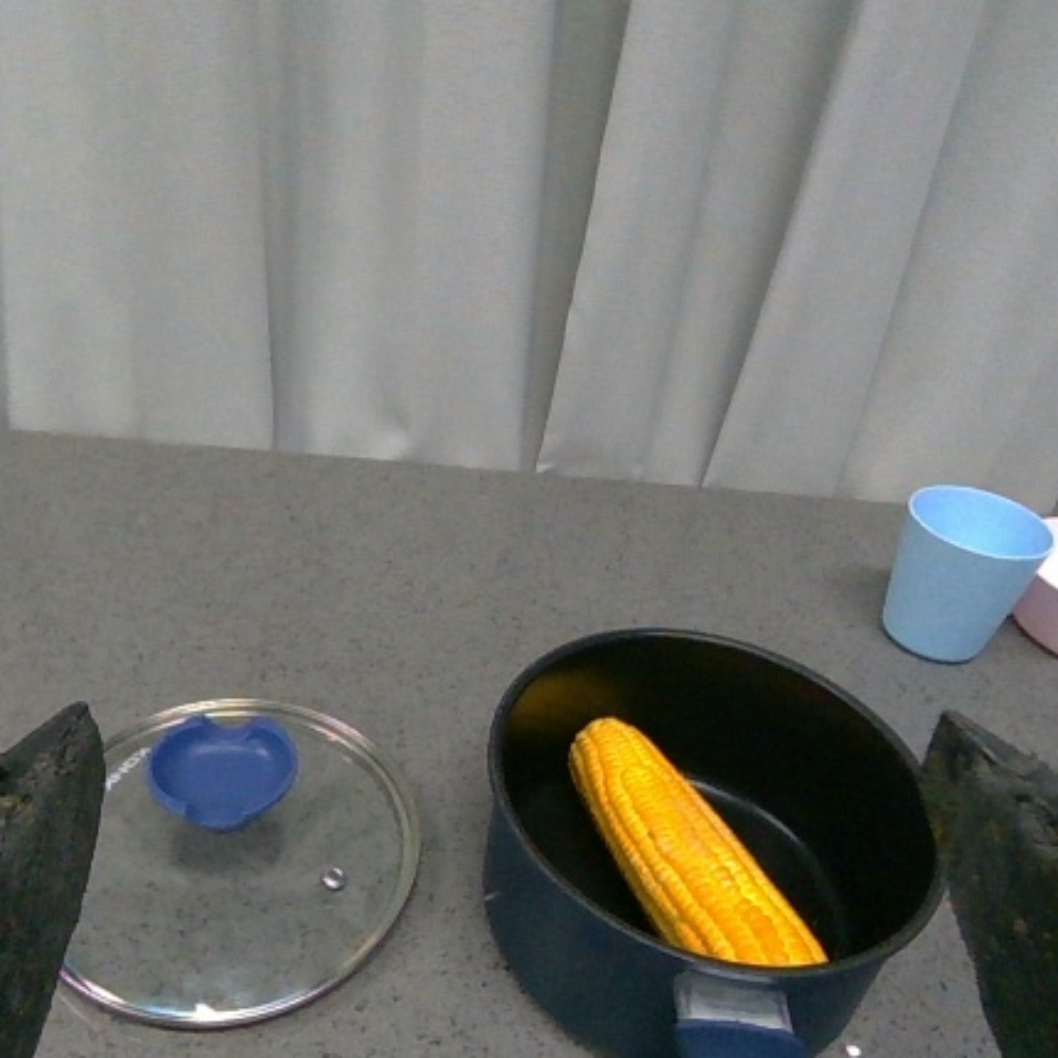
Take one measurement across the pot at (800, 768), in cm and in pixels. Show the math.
Real span ≈ 14.3 cm
Edges: (490, 773), (886, 959)
Span in the image = √((886 − 490)² + (959 − 773)²) = 438 px
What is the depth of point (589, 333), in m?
0.660
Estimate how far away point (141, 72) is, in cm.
59.9
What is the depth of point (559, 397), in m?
0.695
